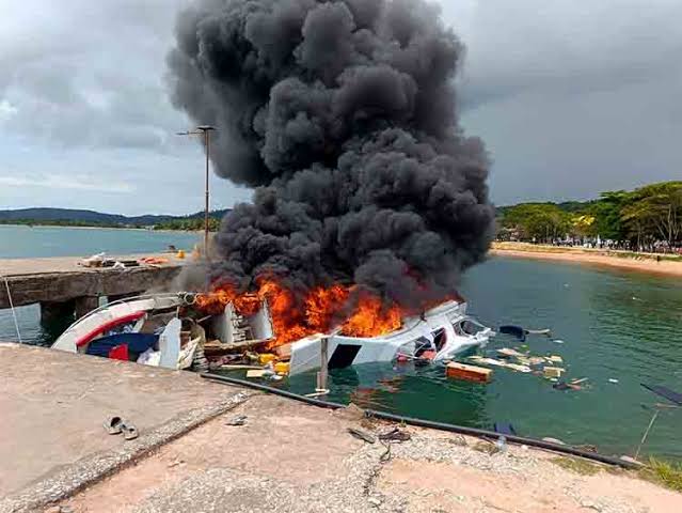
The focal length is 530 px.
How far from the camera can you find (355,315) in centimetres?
2194

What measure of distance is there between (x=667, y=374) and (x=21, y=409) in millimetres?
22293

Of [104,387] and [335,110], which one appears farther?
[335,110]

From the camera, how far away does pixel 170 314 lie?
2044 centimetres

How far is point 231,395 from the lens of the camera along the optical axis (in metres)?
10.2

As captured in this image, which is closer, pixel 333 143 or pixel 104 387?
pixel 104 387

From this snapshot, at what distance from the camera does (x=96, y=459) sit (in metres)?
7.45

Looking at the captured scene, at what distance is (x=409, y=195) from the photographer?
24672mm

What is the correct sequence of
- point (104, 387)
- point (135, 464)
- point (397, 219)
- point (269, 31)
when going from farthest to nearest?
point (269, 31), point (397, 219), point (104, 387), point (135, 464)

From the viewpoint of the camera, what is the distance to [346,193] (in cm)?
2597

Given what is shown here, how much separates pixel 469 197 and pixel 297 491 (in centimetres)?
2056

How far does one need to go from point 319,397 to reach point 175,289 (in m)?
12.7

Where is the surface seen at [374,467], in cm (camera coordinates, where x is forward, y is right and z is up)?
(740, 46, -294)

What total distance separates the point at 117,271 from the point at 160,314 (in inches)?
349

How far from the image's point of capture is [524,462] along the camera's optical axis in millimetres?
7777

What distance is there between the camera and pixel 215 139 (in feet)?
108

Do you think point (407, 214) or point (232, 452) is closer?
point (232, 452)

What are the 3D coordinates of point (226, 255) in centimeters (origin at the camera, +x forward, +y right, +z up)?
(2381, -513, 2)

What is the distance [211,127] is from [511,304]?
26.0 meters

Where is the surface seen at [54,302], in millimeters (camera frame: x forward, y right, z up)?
(26906, -14516, -2356)

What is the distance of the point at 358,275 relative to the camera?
22984 millimetres

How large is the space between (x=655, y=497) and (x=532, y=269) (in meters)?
73.3

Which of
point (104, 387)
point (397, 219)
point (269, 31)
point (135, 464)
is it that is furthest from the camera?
point (269, 31)
